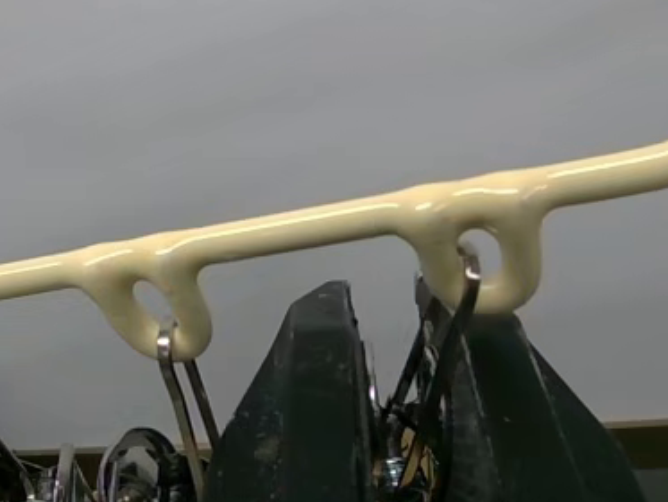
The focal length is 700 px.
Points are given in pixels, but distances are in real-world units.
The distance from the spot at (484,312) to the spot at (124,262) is 0.04m.
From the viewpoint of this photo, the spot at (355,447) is 0.07m away.
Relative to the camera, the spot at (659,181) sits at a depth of 0.07m.
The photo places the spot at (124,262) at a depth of 0.09m.
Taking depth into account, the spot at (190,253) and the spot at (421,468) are 0.04m apart.
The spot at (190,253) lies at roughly 0.08m from the camera.
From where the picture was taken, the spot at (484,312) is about 0.08m away.
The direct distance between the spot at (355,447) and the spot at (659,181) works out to 0.04m.
